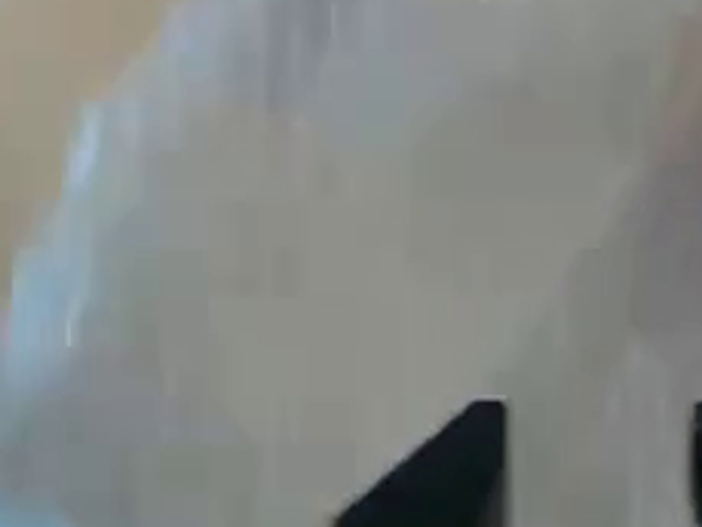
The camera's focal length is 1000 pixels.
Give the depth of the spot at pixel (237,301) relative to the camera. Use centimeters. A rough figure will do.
I'd say 25 centimeters.
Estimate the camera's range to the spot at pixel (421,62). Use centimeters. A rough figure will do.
Somewhere near 22 centimeters.
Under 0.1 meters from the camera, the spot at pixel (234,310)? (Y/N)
N
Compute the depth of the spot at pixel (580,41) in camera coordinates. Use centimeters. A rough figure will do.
The camera is 22 centimeters from the spot at pixel (580,41).
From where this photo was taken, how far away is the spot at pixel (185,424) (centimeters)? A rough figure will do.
Somewhere near 26 centimeters.
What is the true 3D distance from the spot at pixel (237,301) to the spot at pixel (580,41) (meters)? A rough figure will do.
Around 0.10 meters, point to point.
